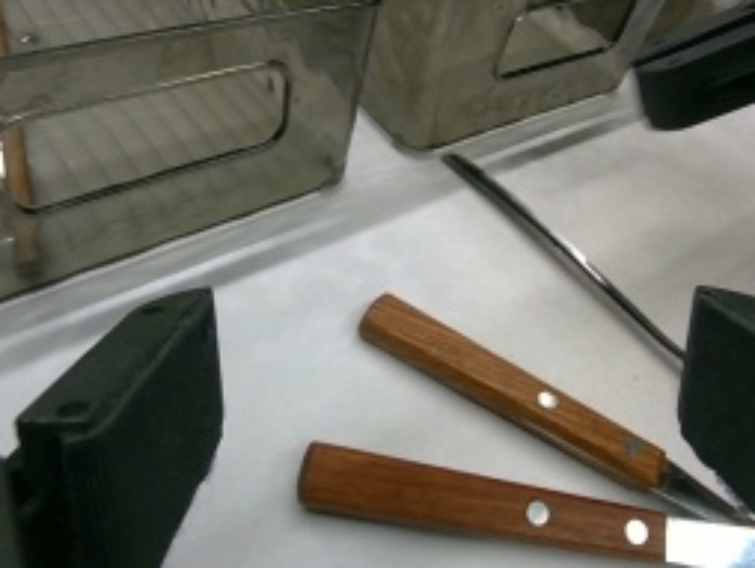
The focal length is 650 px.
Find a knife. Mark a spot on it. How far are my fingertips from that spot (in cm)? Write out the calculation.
Where the fingertips would meet: pixel (455, 323), depth ≈ 11.4 cm
Knife: pixel (367, 486), depth ≈ 16.5 cm
Ahead = object depth - fingertip depth = 16.5 - 11.4 = 5.1 cm
Right of the fingertips ≈ -1.8 cm
Down from the fingertips ≈ 4.5 cm
Total distance = sqrt(ahead^2 + right^2 + down^2) = sqrt(5.1^2 + (-1.8)^2 + 4.5^2) = 7.0 cm
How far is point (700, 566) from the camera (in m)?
0.17
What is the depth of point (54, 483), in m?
0.06
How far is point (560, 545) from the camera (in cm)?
16.8
